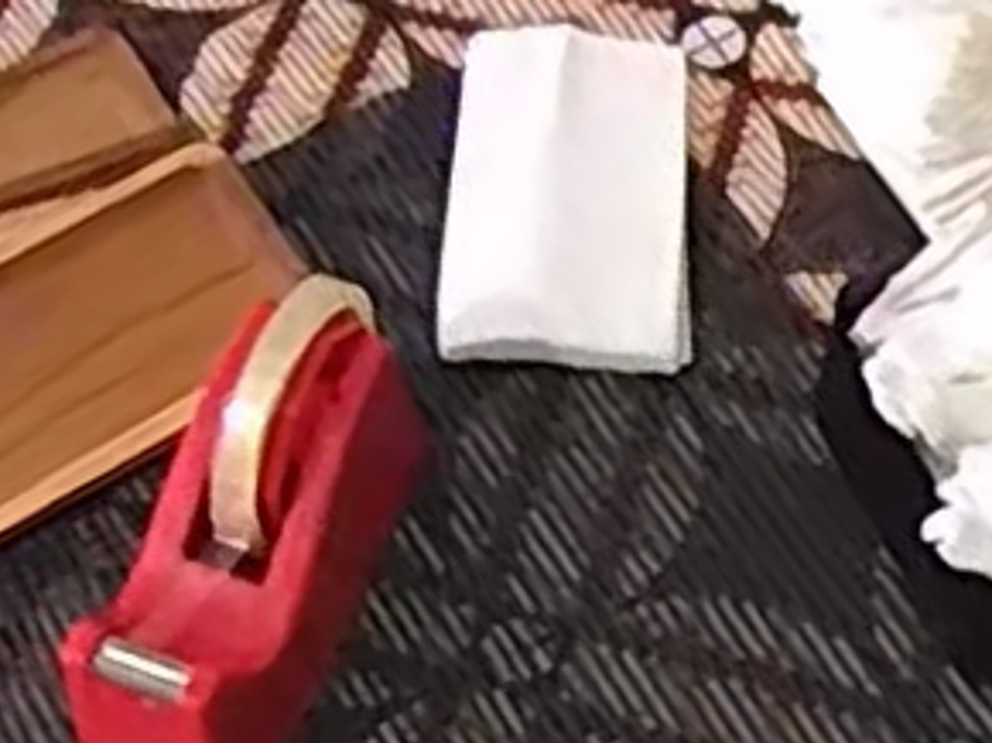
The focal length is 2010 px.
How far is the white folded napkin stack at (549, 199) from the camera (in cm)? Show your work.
Edges: (562, 24), (562, 367)
True size: about 13.4 cm
Size in the image = 367 - 24 = 343 px
Depth = focal length * true size / size in the image = 2010 * 13.4 / 343 = 78.5 cm
